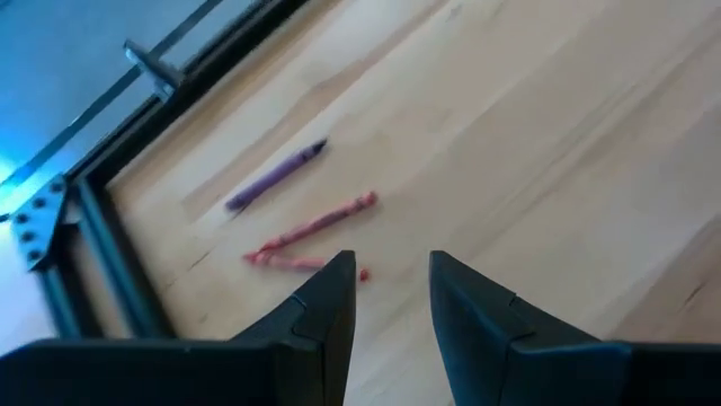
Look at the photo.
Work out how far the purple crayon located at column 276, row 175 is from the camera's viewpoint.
Roughly 27.6 cm from the viewpoint.

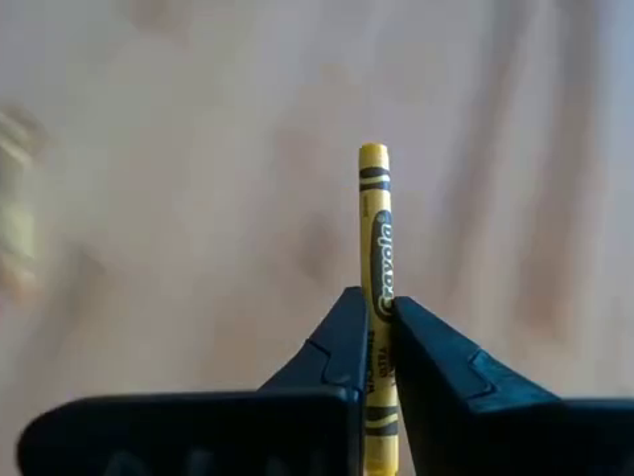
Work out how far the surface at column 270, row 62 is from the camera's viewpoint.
Roughly 25.0 cm from the viewpoint.

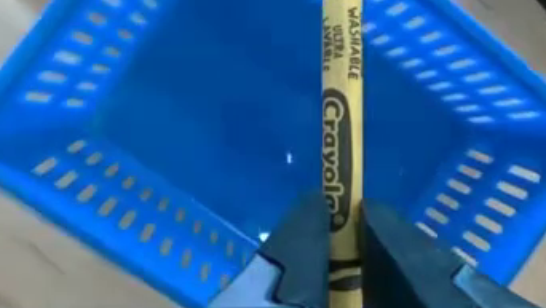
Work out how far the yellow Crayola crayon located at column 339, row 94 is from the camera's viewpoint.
Roughly 9.8 cm from the viewpoint.

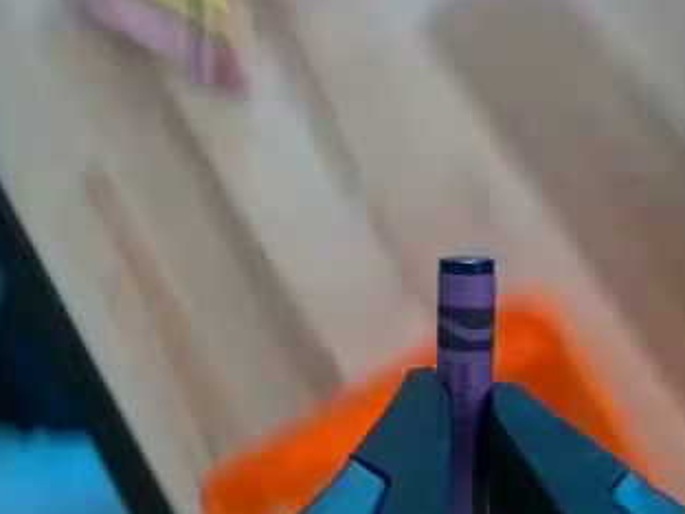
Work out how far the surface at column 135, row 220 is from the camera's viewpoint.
Roughly 28.8 cm from the viewpoint.

